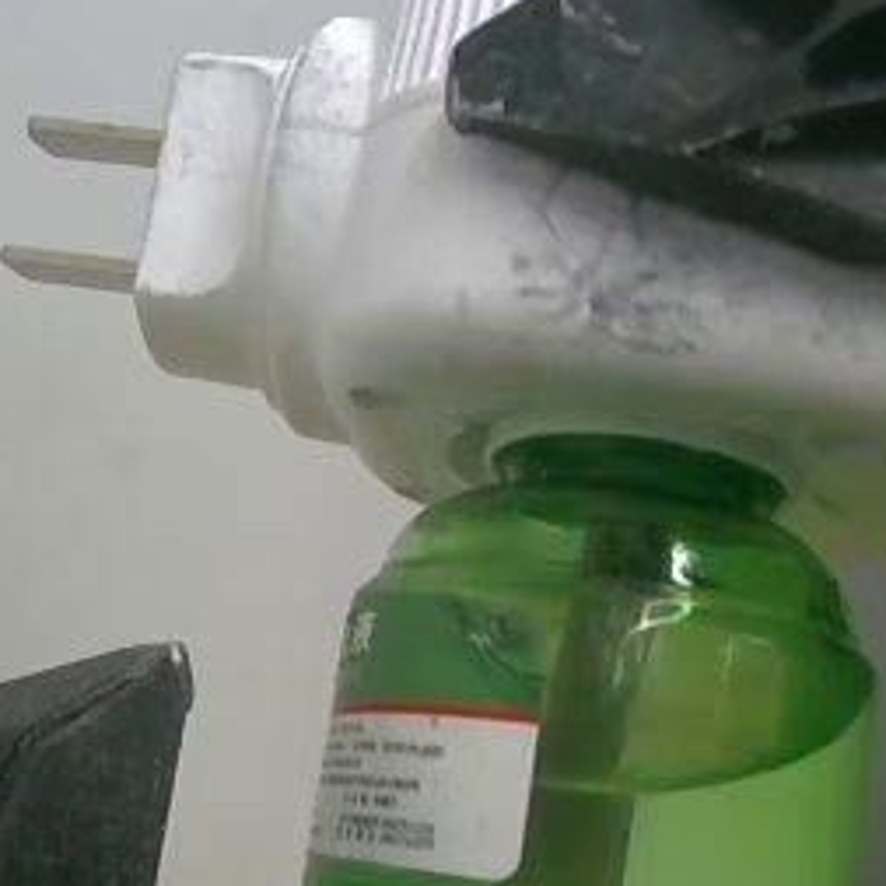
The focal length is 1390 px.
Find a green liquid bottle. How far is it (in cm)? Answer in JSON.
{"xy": [600, 733], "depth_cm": 9.3}
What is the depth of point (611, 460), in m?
0.097
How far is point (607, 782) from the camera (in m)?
0.093
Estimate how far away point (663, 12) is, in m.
0.085
